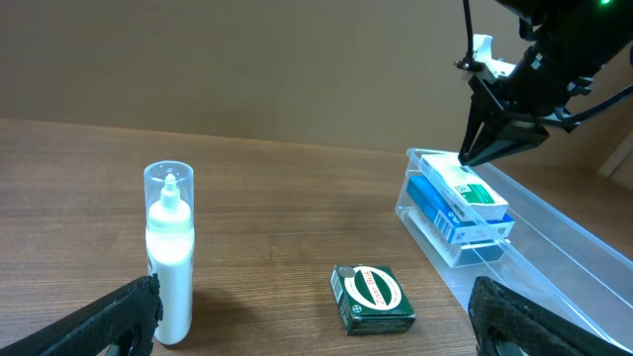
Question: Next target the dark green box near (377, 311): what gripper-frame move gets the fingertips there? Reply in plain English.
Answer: Measured from the fingertips in the gripper frame, the dark green box near (377, 311) lies 0.053 meters right, 0.158 meters down and 0.132 meters forward.

